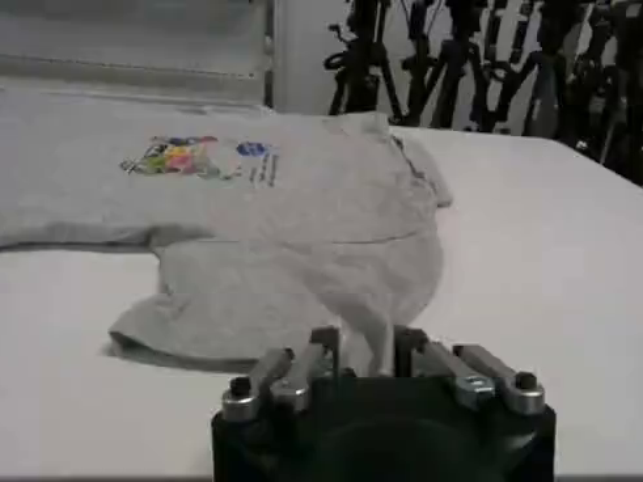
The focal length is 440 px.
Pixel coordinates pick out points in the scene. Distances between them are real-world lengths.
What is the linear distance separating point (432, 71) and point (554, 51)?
336 millimetres

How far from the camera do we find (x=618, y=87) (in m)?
1.18

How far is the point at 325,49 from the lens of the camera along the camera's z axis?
4.848 feet

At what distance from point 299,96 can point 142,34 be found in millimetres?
599

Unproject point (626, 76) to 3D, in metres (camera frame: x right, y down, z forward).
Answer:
(0.863, -0.466, 1.156)

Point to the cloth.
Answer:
(316, 263)

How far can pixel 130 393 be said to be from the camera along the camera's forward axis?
214mm

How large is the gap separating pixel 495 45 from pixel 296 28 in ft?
2.10

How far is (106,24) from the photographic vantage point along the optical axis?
109.9 cm

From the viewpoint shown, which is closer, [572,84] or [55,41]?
[55,41]

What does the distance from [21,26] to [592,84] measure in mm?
1449

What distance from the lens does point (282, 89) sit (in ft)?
5.04

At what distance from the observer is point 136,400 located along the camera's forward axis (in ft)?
0.69

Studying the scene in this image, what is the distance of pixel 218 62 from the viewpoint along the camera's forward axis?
1.00m

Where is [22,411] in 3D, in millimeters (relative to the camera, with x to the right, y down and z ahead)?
(-133, 76, 202)

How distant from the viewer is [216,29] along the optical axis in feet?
3.86
